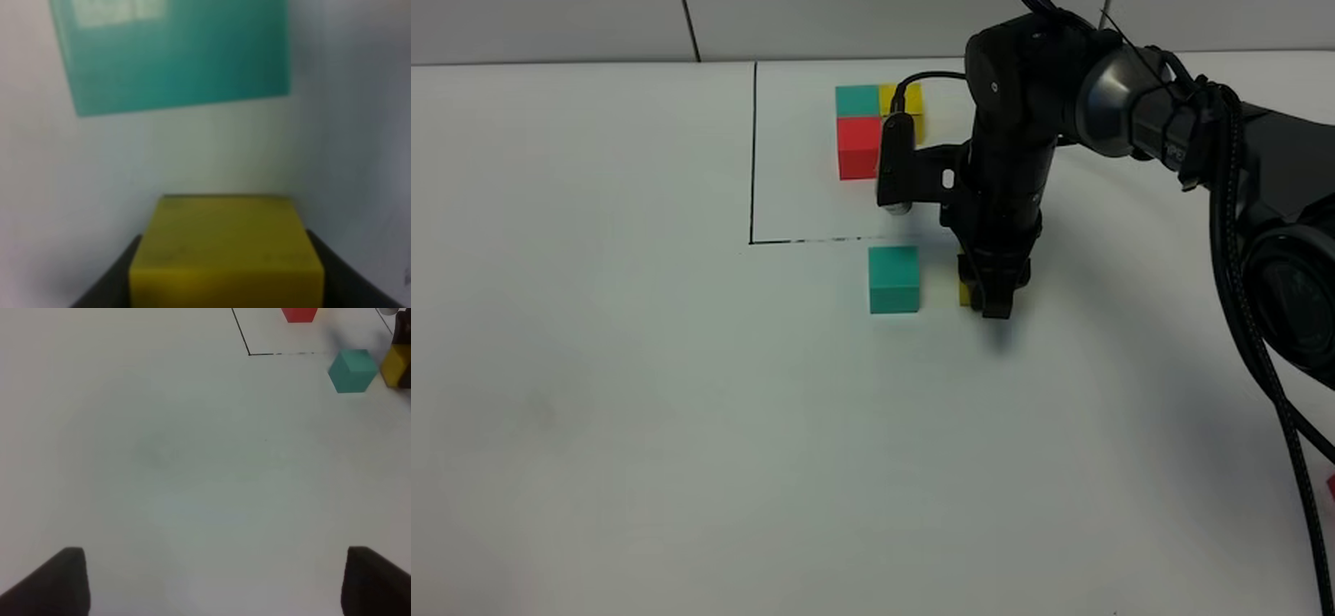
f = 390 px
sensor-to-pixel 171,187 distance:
137 millimetres
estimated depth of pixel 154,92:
122 millimetres
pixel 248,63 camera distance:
119 millimetres
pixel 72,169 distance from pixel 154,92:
40 millimetres
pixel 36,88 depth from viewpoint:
125 millimetres
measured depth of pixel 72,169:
134 millimetres
